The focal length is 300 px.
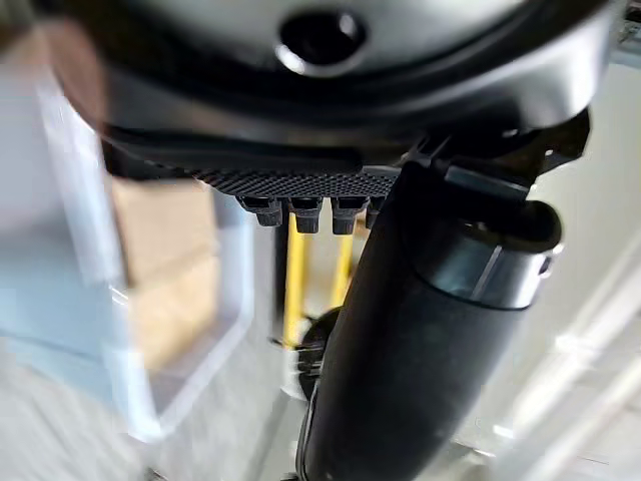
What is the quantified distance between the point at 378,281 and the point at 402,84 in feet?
0.11

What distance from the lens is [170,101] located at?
4.8 cm

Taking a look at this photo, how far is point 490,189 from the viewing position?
0.05m

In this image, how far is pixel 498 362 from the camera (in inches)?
2.42

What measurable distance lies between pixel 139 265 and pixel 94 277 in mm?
141

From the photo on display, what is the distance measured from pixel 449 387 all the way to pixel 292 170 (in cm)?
5.7

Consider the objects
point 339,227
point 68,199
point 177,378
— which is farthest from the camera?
point 177,378

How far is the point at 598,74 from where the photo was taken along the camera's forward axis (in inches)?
1.66

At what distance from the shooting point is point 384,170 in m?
0.07

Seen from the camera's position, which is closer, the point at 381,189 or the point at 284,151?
the point at 284,151

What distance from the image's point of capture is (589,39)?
0.121ft

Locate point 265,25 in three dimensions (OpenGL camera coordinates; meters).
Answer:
(-0.009, 0.029, -0.039)

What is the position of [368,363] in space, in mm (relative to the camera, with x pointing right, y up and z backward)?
(7, -24, -66)

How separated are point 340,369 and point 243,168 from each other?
0.05 metres

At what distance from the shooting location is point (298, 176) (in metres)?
0.08

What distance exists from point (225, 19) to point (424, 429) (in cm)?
8.5

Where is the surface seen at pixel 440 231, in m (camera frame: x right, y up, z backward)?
(0.018, 0.003, -0.052)

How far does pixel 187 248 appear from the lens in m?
0.59

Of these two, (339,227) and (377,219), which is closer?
(377,219)

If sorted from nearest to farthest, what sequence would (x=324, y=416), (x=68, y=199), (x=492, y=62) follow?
1. (x=492, y=62)
2. (x=324, y=416)
3. (x=68, y=199)

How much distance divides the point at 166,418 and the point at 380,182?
566 millimetres

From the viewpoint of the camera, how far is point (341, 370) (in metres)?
0.07

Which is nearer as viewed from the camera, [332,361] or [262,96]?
[262,96]
